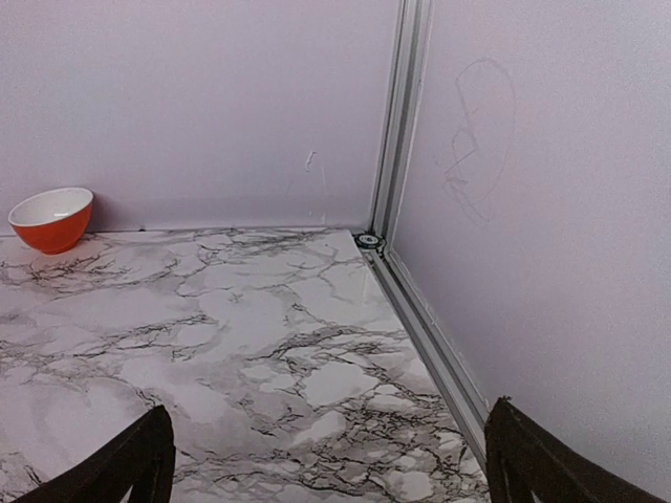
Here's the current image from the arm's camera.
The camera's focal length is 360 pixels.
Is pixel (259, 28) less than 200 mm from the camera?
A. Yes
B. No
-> B
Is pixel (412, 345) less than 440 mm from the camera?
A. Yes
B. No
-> A
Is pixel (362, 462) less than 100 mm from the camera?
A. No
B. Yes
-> A
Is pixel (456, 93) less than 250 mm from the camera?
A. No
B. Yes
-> A
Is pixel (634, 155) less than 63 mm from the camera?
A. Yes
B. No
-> B
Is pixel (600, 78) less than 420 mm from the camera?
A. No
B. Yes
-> B
